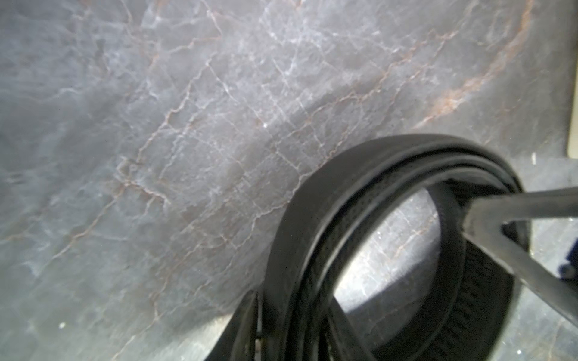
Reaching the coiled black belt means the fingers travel 4.6 inches right, 1.6 inches down and 0.6 inches forward.
